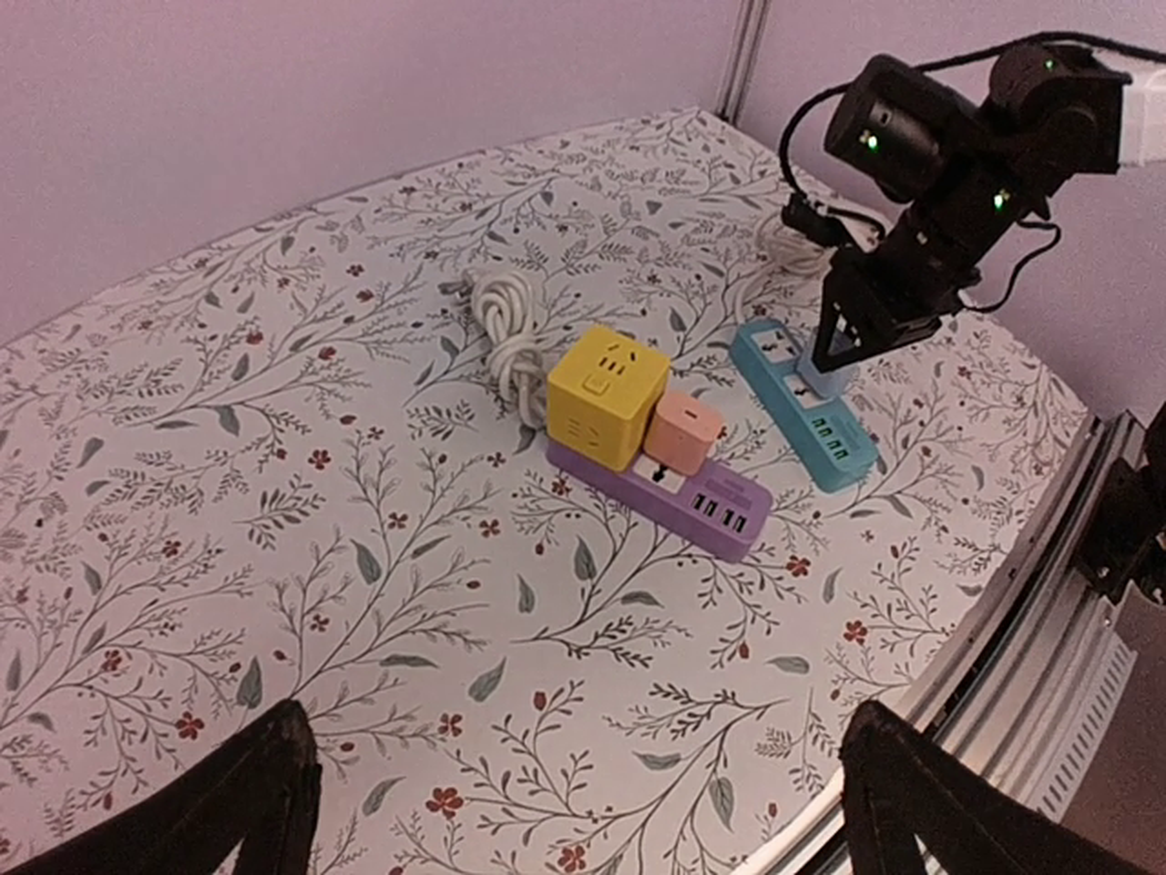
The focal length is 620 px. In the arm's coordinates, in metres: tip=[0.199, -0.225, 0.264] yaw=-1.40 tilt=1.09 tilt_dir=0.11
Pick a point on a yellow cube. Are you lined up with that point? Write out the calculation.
Yellow cube: at (605, 387)
Where the gripper would land, going straight down: (517, 808)
Gap right in the image ≈ 0.038 m
Gap up in the image ≈ 0.230 m
Image right, in the arm's axes = (cos(yaw), sin(yaw)) = (cos(-1.40), sin(-1.40)) = (0.170, -0.985)
Image up, in the arm's axes = (-sin(yaw), cos(yaw)) = (0.985, 0.170)
Move = gap right × image right + gap up × image up = 0.038 × (0.170, -0.985) + 0.230 × (0.985, 0.170) = (0.233, 0.002) m
Target = tip + move = (0.199, -0.225) + (0.233, 0.002) = (0.432, -0.223) m
Distance to move = √(0.233² + 0.002²) = 0.233 m
Lined up (within 0.02 m)? 0.233 ≥ 0.02, so no
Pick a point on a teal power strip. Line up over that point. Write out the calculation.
Teal power strip: at (824, 432)
Where the gripper would land, going straight down: (517, 808)
Gap right in the image ≈ 0.218 m
Gap up in the image ≈ 0.258 m
Image right, in the arm's axes = (cos(yaw), sin(yaw)) = (cos(-1.40), sin(-1.40)) = (0.170, -0.985)
Image up, in the arm's axes = (-sin(yaw), cos(yaw)) = (0.985, 0.170)
Move = gap right × image right + gap up × image up = 0.218 × (0.170, -0.985) + 0.258 × (0.985, 0.170) = (0.291, -0.171) m
Target = tip + move = (0.199, -0.225) + (0.291, -0.171) = (0.490, -0.396) m
Distance to move = √(0.291² + (-0.171)²) = 0.338 m
Lined up before moving (within 0.02 m)? 0.338 ≥ 0.02, so no
